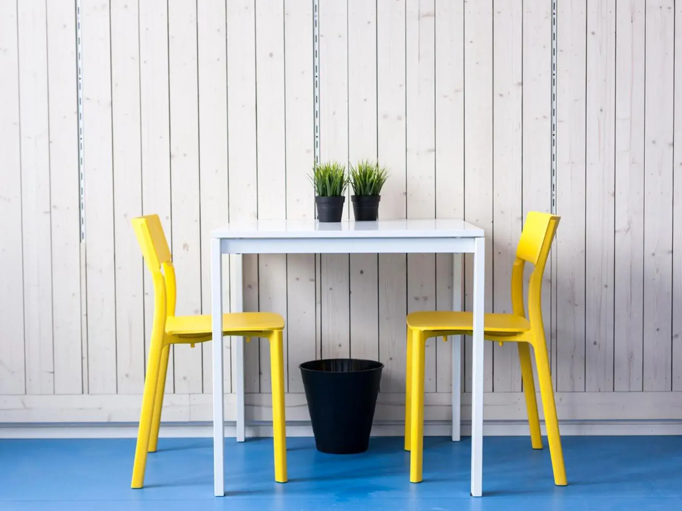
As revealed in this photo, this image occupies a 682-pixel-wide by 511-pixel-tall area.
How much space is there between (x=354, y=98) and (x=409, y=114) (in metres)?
0.23

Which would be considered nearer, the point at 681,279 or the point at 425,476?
the point at 425,476

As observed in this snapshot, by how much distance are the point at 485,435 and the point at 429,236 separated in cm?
112

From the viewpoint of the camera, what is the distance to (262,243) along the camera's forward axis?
8.49ft

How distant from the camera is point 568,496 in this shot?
8.53 feet

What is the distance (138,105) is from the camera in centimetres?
328

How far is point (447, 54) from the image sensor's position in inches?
128

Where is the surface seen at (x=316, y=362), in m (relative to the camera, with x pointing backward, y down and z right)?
(-3.17, 0.41, -0.09)

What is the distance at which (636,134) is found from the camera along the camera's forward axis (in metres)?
3.27

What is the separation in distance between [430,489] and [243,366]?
980 mm

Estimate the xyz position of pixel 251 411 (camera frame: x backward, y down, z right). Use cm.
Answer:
(-332, 62, -36)

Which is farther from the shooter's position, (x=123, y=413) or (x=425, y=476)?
(x=123, y=413)

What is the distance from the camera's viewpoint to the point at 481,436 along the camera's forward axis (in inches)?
102

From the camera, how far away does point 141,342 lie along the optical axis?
3.33 meters

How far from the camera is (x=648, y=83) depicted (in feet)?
10.7

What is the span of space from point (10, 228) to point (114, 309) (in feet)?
1.73

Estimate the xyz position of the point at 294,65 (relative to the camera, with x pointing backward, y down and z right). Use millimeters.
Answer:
(-3260, -746, -184)

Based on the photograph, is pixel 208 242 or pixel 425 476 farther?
pixel 208 242

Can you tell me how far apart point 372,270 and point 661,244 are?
115 cm

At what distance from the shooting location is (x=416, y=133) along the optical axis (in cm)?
327

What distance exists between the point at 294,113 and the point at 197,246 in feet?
2.15
